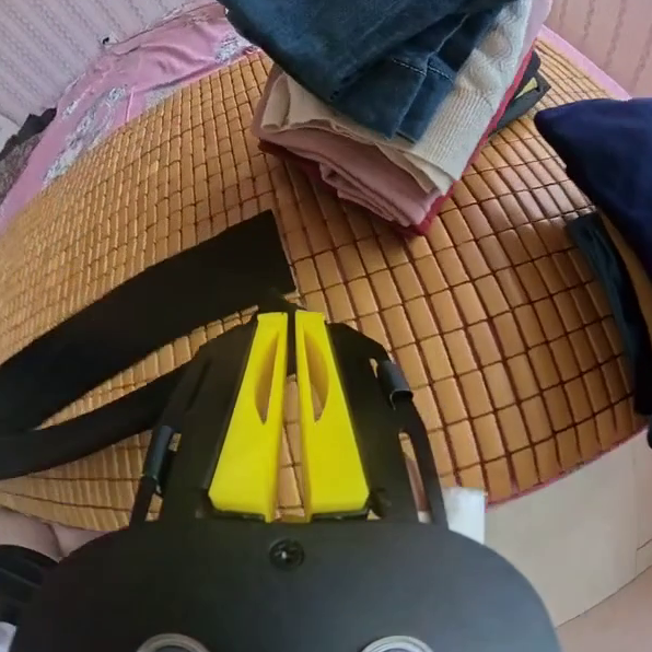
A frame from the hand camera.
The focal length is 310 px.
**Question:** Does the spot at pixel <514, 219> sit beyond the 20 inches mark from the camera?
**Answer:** No.

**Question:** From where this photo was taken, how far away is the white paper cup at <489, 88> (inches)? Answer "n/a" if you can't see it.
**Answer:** n/a

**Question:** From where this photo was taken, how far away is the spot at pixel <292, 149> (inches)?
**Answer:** 9.1 inches.

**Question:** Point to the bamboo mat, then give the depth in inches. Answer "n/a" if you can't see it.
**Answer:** <463, 292>, 9.7 inches

